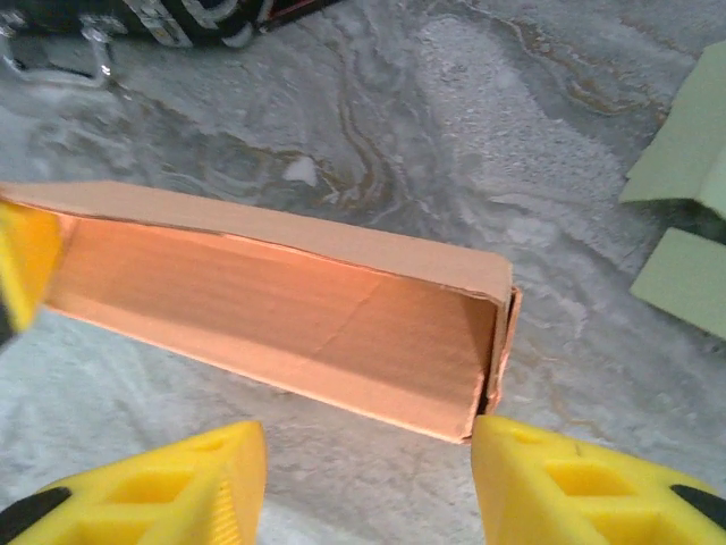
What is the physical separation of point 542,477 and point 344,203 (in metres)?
0.20

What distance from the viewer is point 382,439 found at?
21.0 centimetres

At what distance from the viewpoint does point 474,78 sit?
0.25 meters

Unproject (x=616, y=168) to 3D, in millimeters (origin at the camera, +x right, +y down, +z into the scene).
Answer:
(126, -52, 220)

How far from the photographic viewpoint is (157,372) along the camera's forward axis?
247mm

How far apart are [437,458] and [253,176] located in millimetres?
188

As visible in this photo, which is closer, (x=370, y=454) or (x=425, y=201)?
(x=370, y=454)

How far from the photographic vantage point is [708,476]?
6.97 inches

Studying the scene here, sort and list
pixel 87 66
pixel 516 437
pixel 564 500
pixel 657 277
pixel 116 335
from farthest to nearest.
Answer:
pixel 87 66, pixel 116 335, pixel 657 277, pixel 516 437, pixel 564 500

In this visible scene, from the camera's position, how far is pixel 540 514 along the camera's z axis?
60mm

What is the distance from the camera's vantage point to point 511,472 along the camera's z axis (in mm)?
71

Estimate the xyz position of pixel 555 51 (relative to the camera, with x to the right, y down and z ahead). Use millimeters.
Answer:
(107, -124, 246)

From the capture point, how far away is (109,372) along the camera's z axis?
254mm

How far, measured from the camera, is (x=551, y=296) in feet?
0.69

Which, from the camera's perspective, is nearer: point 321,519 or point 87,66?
point 321,519

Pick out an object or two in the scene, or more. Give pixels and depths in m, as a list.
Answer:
- orange paper box (284, 307): 0.130 m

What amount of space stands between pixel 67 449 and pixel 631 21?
0.39 metres

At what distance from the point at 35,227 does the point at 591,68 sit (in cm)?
26.5
